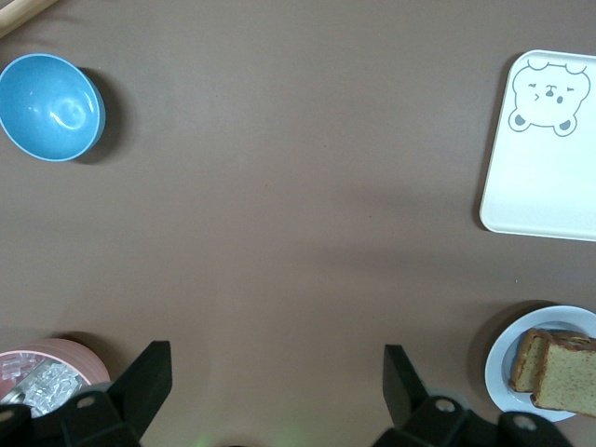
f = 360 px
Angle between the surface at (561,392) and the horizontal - 17°
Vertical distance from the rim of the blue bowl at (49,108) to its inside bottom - 0.037 meters
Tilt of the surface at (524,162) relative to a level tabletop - 0°
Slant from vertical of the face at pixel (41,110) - 65°
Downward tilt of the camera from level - 78°
